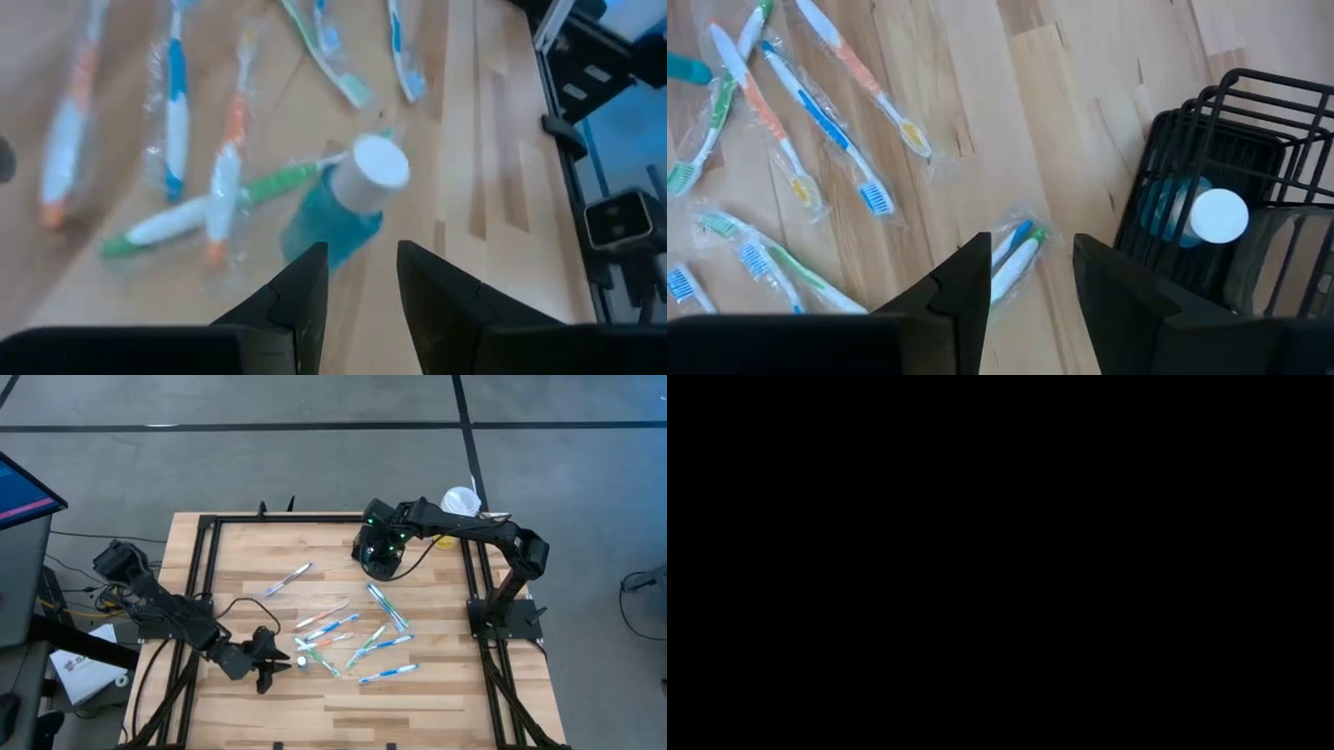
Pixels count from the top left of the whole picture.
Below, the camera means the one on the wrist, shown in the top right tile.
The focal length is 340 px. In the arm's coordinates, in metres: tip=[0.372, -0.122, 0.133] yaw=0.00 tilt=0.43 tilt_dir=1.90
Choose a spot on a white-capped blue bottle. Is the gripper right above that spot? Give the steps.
White-capped blue bottle: at (1204, 212)
Spot straight below the gripper: (1043, 222)
Error right in the picture ≈ 0.068 m
Error up in the picture ≈ 0.010 m
Picture right, in the arm's axes = (cos(yaw), sin(yaw)) = (cos(0.00), sin(0.00)) = (1.000, 0.000)
Picture up, in the arm's axes = (-sin(yaw), cos(yaw)) = (0.000, 1.000)
Move = error right · picture right + error up · picture up = 0.068 · (1.000, 0.000) + 0.010 · (0.000, 1.000) = (0.068, 0.010) m
Target = tip + move = (0.372, -0.122) + (0.068, 0.010) = (0.440, -0.112) m
Distance to move = √(0.068² + 0.010²) = 0.069 m
Lined up (within 0.02 m)? 0.069 ≥ 0.02, so no
